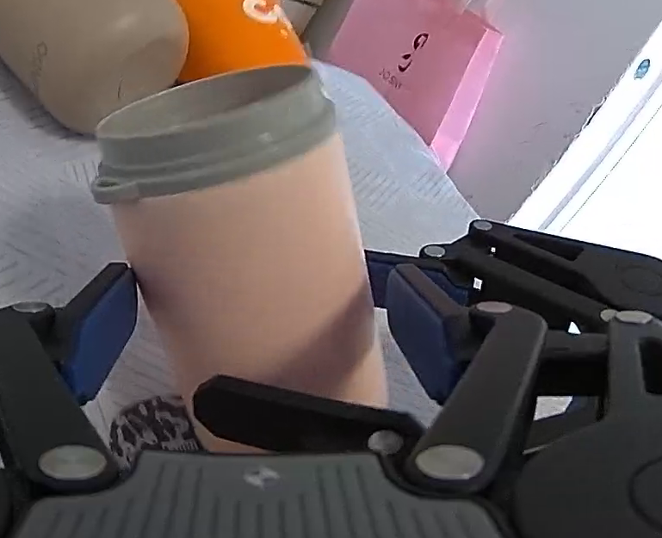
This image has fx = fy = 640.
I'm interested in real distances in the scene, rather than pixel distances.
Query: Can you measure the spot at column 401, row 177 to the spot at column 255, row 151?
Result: roughly 31.8 centimeters
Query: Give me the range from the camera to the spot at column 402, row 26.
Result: Its depth is about 103.0 centimeters.
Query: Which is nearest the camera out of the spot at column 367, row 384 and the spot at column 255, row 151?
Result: I'd say the spot at column 255, row 151.
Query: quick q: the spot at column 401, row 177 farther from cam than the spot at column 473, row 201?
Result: no
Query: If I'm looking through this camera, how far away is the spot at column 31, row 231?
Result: It's about 21.4 centimeters away.
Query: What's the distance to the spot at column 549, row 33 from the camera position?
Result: I'd estimate 90.9 centimeters.
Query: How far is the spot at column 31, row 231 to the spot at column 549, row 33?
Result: Close to 89.6 centimeters.
